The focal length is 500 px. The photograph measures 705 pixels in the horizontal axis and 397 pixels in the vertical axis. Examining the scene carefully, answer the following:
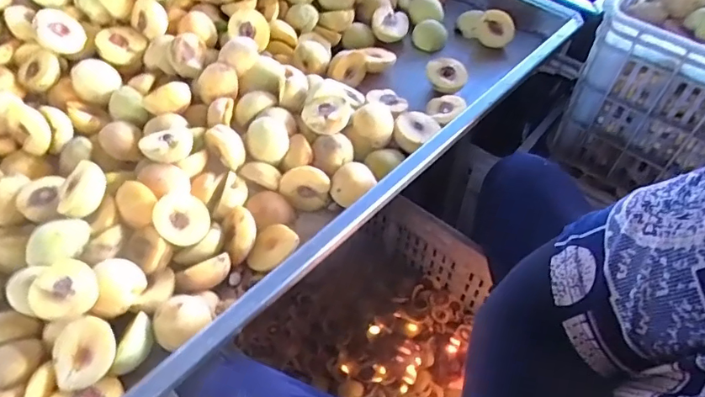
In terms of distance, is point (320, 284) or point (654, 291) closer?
point (654, 291)

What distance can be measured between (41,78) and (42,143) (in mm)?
111

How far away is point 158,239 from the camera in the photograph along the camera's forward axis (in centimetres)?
54.9

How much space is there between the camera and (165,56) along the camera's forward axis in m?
0.704

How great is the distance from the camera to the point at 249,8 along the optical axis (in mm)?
749

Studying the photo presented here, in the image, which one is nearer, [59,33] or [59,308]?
[59,308]

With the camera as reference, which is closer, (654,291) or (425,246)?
(654,291)

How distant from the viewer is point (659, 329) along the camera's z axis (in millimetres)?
236

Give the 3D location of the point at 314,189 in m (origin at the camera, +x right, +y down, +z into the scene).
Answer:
(-0.048, -0.011, 0.624)

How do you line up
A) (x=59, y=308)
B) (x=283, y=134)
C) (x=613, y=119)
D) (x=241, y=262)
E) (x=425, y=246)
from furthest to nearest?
(x=425, y=246)
(x=613, y=119)
(x=283, y=134)
(x=241, y=262)
(x=59, y=308)

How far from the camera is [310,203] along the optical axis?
633 mm

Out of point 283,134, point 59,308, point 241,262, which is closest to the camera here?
point 59,308

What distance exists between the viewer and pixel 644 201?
0.251 meters

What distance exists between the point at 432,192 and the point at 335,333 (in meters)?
0.334

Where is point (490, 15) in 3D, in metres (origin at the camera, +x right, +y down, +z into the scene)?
(0.230, -0.304, 0.824)

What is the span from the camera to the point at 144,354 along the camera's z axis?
50.3cm

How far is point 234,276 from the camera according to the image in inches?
22.55

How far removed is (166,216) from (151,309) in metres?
0.102

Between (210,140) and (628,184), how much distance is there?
0.657 metres

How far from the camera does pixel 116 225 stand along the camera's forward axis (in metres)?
0.550

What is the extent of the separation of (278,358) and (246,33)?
0.547m

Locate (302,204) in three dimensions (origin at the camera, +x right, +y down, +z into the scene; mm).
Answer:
(-64, 8, 636)

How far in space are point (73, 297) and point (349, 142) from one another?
0.357m
